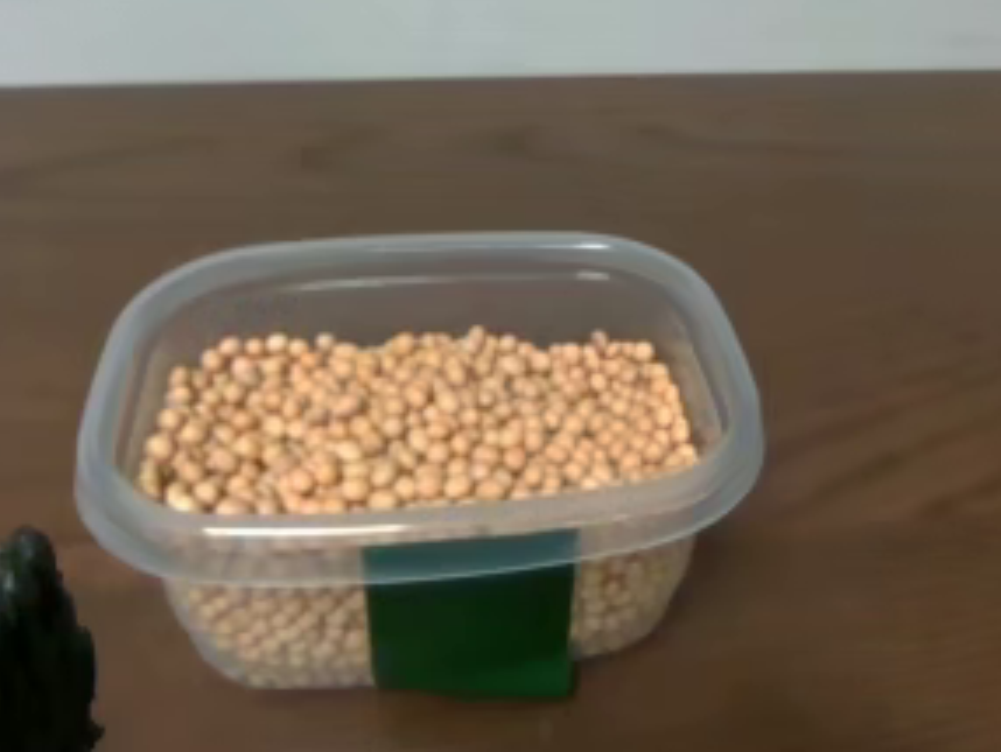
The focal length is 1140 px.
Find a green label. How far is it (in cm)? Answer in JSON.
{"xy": [470, 634], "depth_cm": 26.1}
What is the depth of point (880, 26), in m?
0.64
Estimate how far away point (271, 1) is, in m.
0.57
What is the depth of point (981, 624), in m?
0.31
